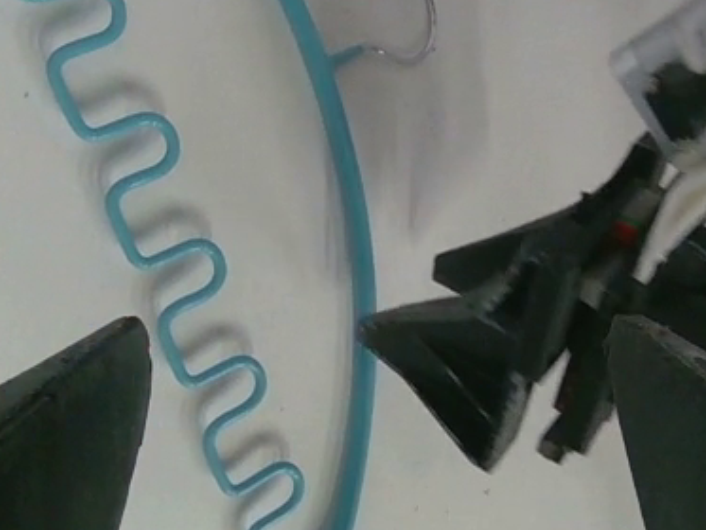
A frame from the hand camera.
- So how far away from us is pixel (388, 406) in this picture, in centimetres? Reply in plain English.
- Relative to the camera, pixel (388, 406) sits at a depth of 37.6 cm.
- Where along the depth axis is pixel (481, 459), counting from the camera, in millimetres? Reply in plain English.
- The camera sees pixel (481, 459) at a depth of 293 mm.
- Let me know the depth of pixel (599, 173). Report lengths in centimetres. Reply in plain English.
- The distance between the lens and pixel (599, 173) is 48.2 cm.
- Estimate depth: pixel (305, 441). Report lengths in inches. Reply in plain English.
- In camera coordinates, pixel (305, 441) has a depth of 13.6 in.
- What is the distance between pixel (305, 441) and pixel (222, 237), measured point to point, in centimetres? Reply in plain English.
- A string stretched from pixel (305, 441) to pixel (222, 237) would measure 9.5 cm.
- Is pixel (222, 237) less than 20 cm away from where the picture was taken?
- nope
